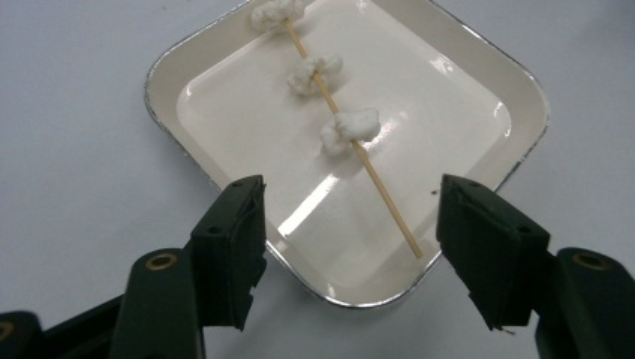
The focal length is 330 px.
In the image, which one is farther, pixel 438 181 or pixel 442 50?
pixel 442 50

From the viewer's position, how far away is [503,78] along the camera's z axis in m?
0.169

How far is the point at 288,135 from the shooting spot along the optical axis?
15.9cm

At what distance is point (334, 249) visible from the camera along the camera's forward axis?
14.0 cm

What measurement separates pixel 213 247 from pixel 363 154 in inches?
3.89

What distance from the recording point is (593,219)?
155mm

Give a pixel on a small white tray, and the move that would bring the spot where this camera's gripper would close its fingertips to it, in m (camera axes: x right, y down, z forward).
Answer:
[247, 112], offset (-0.045, -0.041, 0.049)

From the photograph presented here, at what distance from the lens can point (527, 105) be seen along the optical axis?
0.535ft

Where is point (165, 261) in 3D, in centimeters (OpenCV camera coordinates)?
(-3.1, 1.7, 6.7)

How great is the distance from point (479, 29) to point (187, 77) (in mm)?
173

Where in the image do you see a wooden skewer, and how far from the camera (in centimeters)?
(381,189), 15.1 centimeters

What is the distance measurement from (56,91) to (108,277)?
101mm

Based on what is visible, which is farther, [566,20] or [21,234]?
[566,20]

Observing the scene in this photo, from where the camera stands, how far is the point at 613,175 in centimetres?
16.4

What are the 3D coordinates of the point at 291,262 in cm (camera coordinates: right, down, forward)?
(-1.0, 3.2, 12.7)

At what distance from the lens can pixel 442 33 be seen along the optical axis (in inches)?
7.00

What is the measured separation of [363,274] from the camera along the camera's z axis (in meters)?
0.137

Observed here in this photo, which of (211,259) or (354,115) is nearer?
(211,259)
